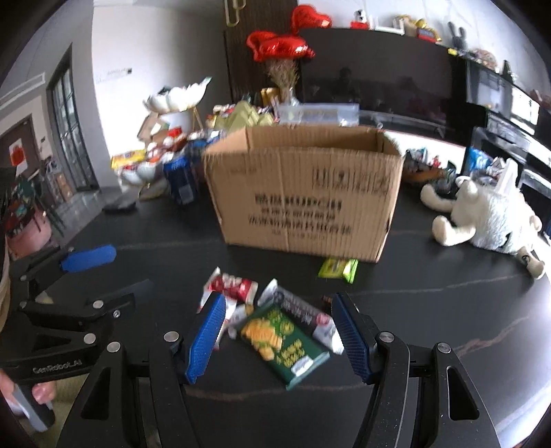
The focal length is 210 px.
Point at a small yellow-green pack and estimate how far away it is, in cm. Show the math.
Pixel: (339, 269)
Edges: (321, 265), (356, 272)
Size in pixels = √((356 − 321)² + (272 − 265)²) = 36 px
Actual size ≈ 4.7 cm
Distance = focal length × actual size / size in pixels = 210 × 4.7 / 36 = 27.4 cm
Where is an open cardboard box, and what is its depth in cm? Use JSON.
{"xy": [306, 192], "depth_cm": 23.1}
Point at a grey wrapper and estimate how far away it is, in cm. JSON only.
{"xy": [303, 310], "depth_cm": 21.4}
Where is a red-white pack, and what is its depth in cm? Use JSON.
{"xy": [230, 286], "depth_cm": 24.5}
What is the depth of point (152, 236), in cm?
37.0
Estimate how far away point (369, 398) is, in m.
0.143
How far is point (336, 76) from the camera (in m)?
1.198
